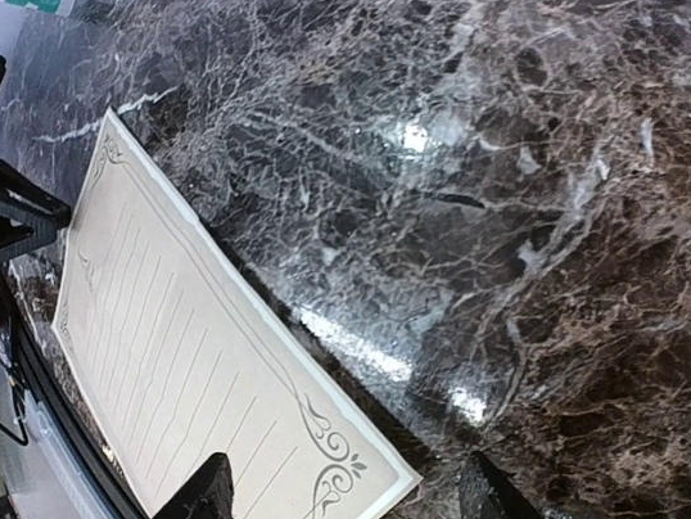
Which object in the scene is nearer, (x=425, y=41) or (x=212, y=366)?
(x=425, y=41)

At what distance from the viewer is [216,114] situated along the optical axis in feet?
0.55

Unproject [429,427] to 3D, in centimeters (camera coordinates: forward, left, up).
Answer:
(11.7, -2.4, -4.7)

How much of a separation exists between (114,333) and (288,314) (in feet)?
0.46

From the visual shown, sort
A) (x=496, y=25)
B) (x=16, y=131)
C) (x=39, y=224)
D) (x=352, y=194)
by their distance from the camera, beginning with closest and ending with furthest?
(x=496, y=25) < (x=352, y=194) < (x=39, y=224) < (x=16, y=131)

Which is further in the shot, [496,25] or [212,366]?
[212,366]

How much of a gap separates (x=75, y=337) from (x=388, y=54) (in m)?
0.28

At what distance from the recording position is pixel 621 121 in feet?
0.28

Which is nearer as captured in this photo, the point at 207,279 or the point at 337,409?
the point at 337,409

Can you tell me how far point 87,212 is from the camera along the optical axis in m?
0.24

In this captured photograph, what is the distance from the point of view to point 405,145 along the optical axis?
120 mm

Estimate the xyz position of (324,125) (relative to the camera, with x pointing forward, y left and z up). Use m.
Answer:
(0.136, 0.007, 0.043)

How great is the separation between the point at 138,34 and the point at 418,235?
0.21 metres

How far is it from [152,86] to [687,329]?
239 millimetres

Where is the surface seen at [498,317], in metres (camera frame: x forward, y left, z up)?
(0.105, -0.038, -0.015)

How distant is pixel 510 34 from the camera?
0.327ft

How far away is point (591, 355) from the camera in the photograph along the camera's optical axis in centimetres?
9.2

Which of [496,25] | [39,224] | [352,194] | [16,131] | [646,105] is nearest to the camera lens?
[646,105]

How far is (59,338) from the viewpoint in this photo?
0.957 feet

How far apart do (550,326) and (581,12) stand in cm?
8.0

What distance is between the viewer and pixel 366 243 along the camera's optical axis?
12.8 cm

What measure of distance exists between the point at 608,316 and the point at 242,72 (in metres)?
0.15

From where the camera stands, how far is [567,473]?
94 millimetres
